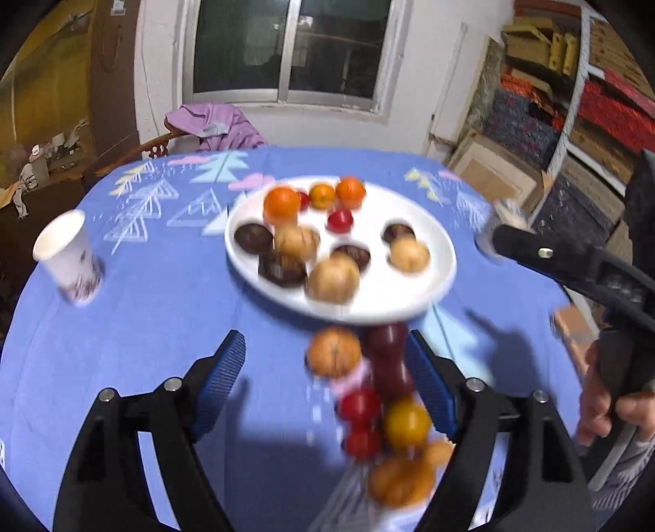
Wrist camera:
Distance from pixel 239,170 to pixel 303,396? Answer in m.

0.388

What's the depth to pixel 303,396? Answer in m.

0.173

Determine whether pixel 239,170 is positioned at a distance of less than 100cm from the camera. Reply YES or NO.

YES

